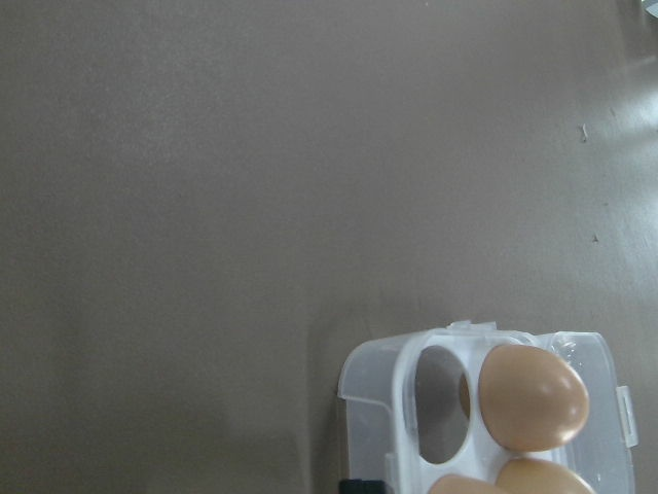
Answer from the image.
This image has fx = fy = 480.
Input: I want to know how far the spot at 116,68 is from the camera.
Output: It's roughly 156 mm from the lens.
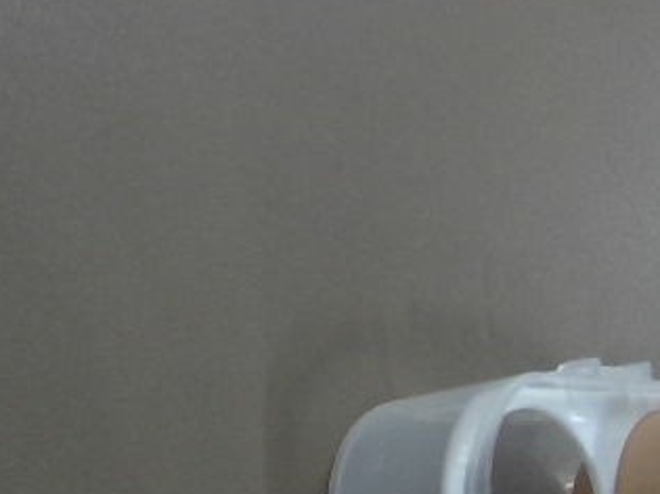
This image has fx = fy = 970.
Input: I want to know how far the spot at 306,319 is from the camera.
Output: It's roughly 192 mm from the lens.
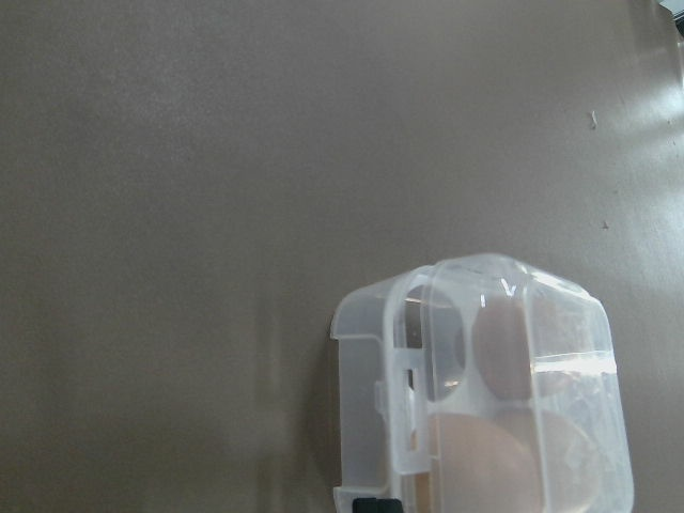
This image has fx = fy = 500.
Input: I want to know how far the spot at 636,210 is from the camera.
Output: It's roughly 470 mm from the lens.
